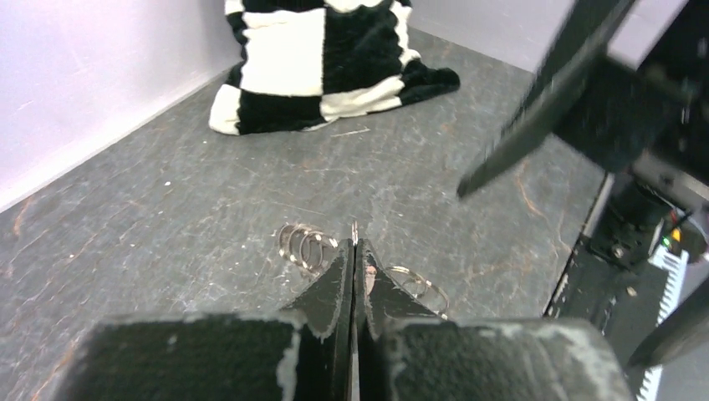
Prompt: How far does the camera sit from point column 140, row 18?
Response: Roughly 586 millimetres

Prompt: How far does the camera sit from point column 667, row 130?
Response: Roughly 167 millimetres

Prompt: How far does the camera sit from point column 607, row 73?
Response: Roughly 164 millimetres

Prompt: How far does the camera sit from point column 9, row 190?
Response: Roughly 544 millimetres

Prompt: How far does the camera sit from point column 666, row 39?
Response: Roughly 154 millimetres

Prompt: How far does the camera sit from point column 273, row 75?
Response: Roughly 566 millimetres

